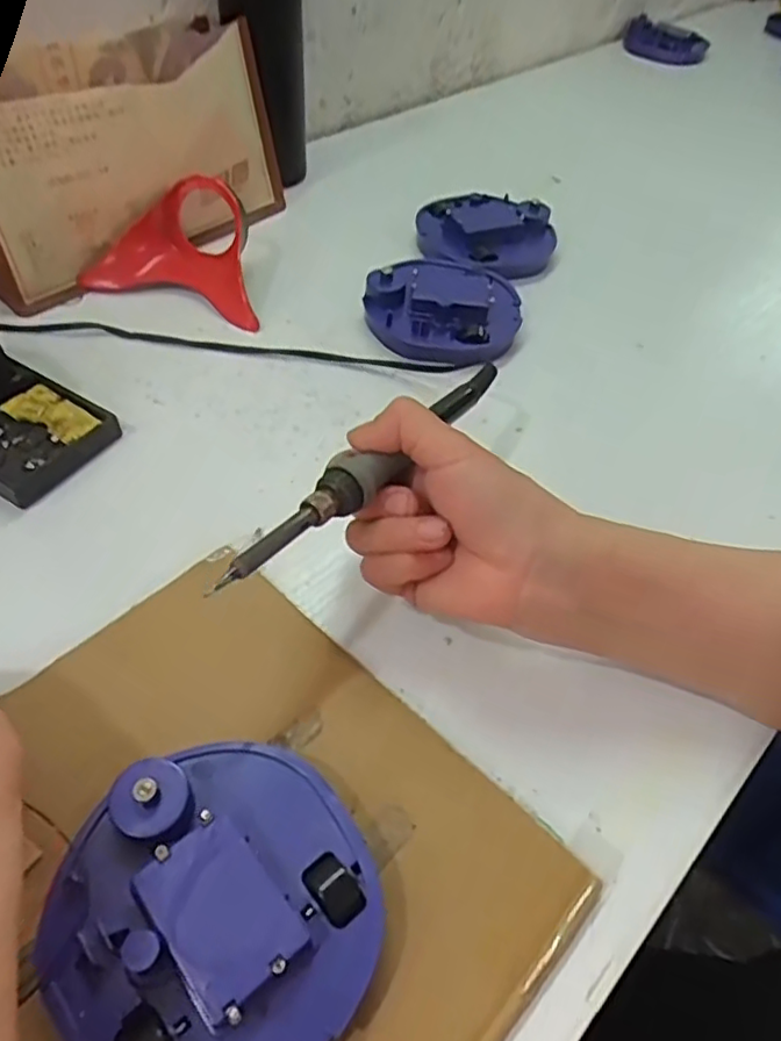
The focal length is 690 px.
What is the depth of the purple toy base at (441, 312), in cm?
48.5
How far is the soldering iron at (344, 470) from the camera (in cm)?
30.7
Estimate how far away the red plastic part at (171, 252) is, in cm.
47.5
